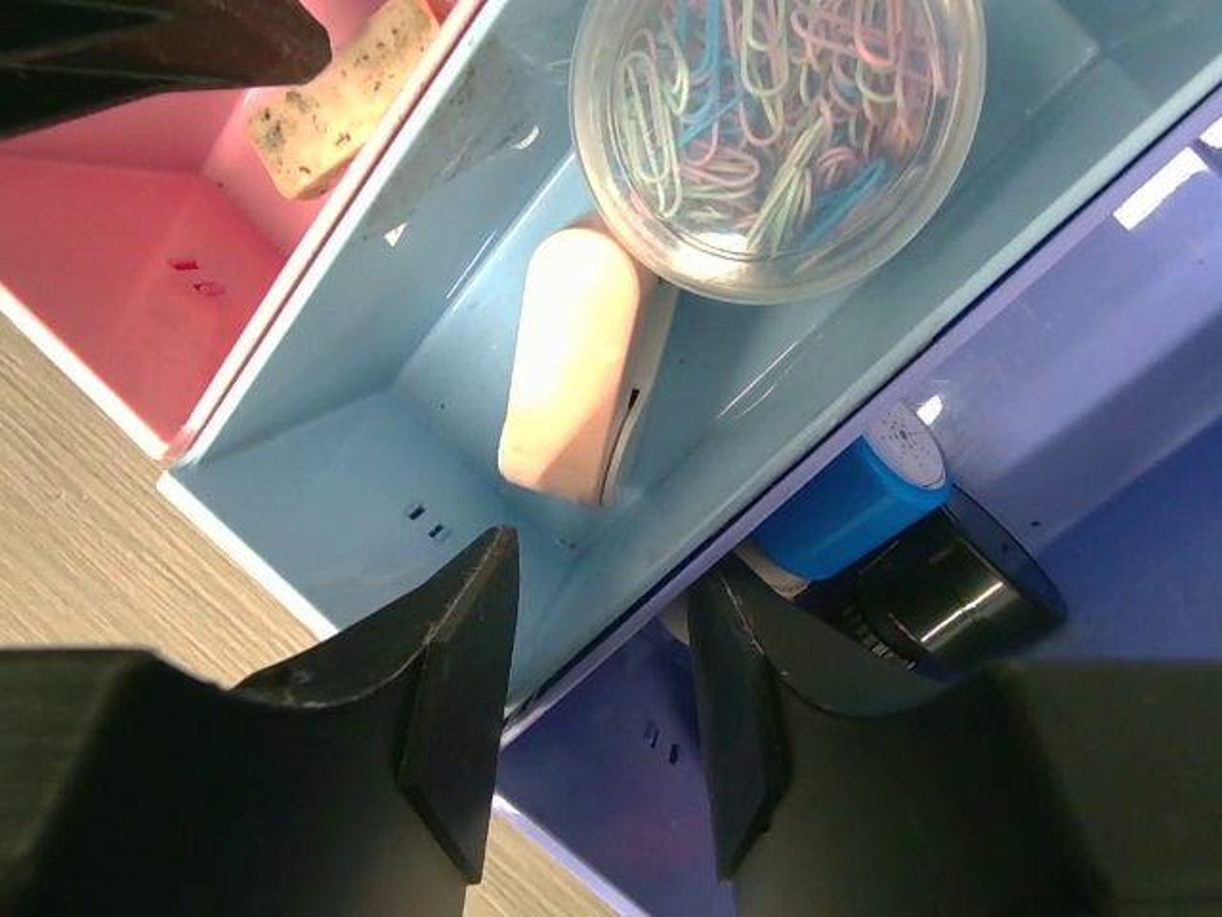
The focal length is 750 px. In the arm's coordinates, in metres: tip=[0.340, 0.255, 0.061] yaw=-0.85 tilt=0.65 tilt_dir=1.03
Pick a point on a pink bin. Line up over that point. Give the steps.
Pink bin: at (155, 253)
Where the gripper would land: (634, 495)
Offset right in the image ≈ -0.099 m
Offset up in the image ≈ 0.056 m
Image right, in the arm's axes = (cos(yaw), sin(yaw)) = (cos(-0.85), sin(-0.85)) = (0.660, -0.751)
Image up, in the arm's axes = (-sin(yaw), cos(yaw)) = (0.751, 0.660)
Move = offset right × image right + offset up × image up = -0.099 × (0.660, -0.751) + 0.056 × (0.751, 0.660) = (-0.023, 0.111) m
Goal = tip + move = (0.340, 0.255) + (-0.023, 0.111) = (0.317, 0.366) m
Length of the move = √((-0.023)² + 0.111²) = 0.113 m
Lined up already (within 0.02 m)? 0.113 ≥ 0.02, so no
